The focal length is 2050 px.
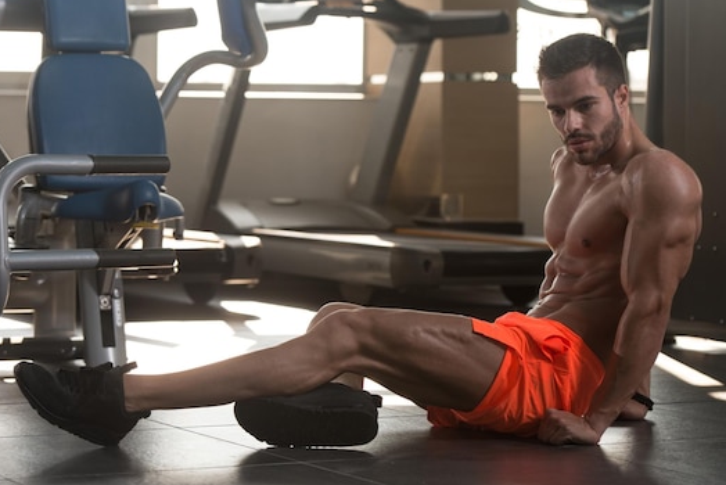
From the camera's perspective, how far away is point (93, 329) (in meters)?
5.48

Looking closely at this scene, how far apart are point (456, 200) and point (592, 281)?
24.4ft

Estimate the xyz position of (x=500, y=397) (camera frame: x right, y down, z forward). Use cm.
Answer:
(28, 31, 409)

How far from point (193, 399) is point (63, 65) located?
1.99 m

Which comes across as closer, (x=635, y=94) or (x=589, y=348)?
(x=589, y=348)

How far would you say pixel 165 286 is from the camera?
35.9 ft

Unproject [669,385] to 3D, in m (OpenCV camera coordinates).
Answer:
(0.86, 0.40, 5.77)

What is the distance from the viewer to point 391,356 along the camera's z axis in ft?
13.0

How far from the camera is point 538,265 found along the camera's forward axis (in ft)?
29.9

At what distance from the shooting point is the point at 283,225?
10.8 m

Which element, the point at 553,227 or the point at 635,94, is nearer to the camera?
the point at 553,227

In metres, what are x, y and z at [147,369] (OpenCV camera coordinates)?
(-0.63, 0.37, 6.00)

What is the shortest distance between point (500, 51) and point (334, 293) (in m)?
2.08

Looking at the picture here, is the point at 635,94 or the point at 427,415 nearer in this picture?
the point at 427,415

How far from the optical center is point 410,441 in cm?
425

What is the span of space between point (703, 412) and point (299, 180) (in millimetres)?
7383

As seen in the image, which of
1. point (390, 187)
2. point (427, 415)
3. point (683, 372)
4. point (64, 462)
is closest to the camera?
point (64, 462)

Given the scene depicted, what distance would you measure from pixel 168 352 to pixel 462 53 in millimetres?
5499

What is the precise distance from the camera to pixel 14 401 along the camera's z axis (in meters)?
5.13

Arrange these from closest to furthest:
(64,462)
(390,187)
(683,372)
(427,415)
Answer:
1. (64,462)
2. (427,415)
3. (683,372)
4. (390,187)

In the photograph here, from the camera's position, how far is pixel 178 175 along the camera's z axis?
465 inches

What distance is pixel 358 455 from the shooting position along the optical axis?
400cm

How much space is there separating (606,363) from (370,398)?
544 millimetres
